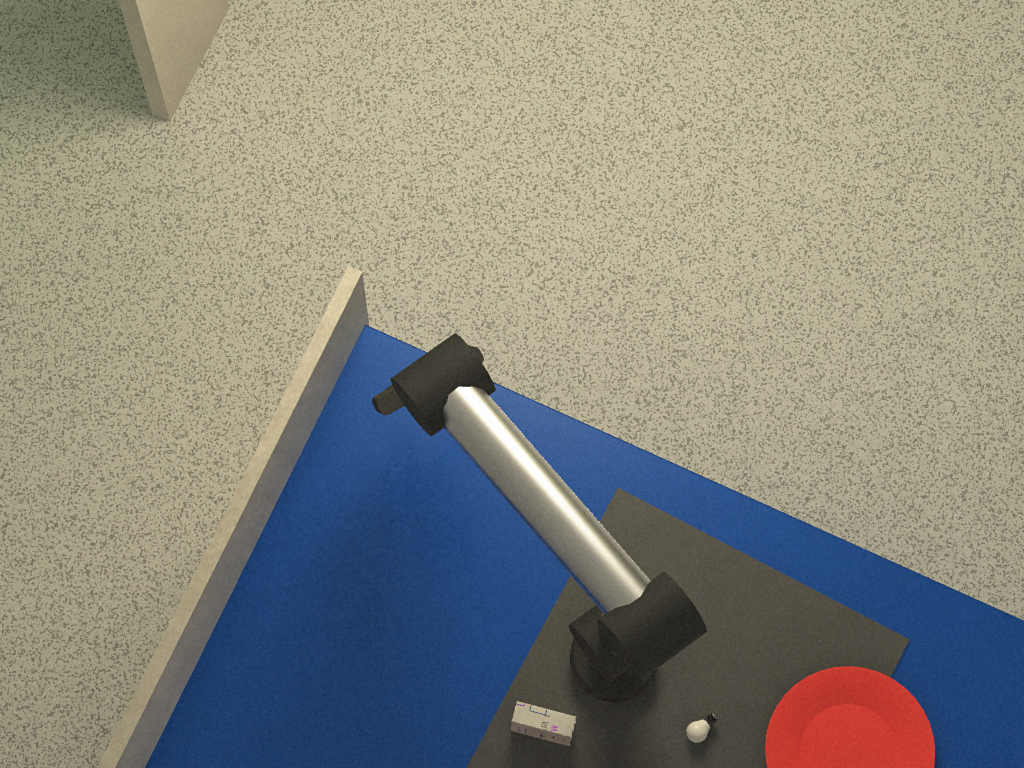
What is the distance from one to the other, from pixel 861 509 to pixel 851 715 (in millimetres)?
786

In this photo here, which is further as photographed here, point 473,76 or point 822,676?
point 473,76

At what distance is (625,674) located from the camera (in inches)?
160.30

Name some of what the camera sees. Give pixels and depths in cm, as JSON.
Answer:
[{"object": "bulb", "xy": [700, 728], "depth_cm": 408.9}]

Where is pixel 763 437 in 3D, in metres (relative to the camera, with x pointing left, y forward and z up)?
(-0.390, 4.889, -0.083)

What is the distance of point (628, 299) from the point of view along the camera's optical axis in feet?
16.227

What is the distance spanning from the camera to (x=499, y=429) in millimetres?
3791

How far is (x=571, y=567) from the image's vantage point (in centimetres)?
373.3

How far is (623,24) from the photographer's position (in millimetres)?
5067

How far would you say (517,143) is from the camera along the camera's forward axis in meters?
5.013

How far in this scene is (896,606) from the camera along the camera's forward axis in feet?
13.657

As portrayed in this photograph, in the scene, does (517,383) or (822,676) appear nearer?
(822,676)

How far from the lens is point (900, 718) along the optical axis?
4.110m

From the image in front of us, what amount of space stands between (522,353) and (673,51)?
55.9 cm

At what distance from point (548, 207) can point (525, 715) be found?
46.39 inches

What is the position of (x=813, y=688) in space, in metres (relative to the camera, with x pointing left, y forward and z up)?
(-0.393, 4.116, -0.397)

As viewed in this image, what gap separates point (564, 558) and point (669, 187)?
137.3 centimetres

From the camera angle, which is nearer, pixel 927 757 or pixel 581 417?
pixel 927 757
